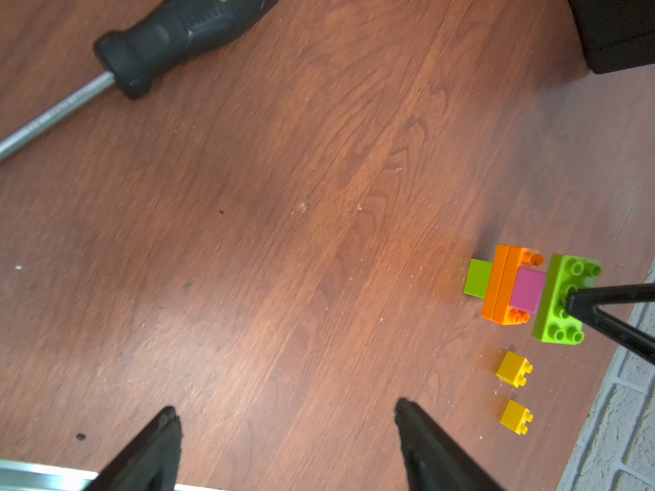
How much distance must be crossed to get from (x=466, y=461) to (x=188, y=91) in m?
0.166

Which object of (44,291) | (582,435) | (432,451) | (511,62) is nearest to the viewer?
(432,451)

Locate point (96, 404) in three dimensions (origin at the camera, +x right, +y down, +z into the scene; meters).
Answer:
(-0.114, 0.074, 0.124)

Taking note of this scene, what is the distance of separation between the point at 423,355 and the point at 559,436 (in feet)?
1.512

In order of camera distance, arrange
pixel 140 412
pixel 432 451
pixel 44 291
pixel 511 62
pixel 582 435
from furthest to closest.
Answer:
pixel 582 435
pixel 511 62
pixel 140 412
pixel 44 291
pixel 432 451

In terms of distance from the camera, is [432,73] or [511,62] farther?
[511,62]

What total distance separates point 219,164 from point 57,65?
0.233 feet

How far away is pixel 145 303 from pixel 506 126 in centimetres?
32.5

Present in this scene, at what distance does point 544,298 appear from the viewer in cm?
25.8

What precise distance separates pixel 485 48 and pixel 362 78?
0.134 meters

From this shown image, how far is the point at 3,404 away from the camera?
103mm

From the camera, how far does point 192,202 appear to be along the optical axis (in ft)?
0.450

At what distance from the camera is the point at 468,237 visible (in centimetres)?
27.7

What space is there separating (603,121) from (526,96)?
195mm

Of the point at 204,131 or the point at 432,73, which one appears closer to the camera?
the point at 204,131

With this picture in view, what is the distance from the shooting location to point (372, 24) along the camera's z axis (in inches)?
7.29

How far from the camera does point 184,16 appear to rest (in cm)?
10.7

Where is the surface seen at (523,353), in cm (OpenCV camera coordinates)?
(24.4, 12.8, 38.5)

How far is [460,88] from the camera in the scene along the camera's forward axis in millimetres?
242

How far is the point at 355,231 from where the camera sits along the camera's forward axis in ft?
0.663

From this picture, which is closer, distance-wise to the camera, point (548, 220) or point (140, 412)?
point (140, 412)

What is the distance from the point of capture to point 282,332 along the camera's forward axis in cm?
18.0

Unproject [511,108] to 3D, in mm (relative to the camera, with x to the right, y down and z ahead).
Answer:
(167, -118, 286)
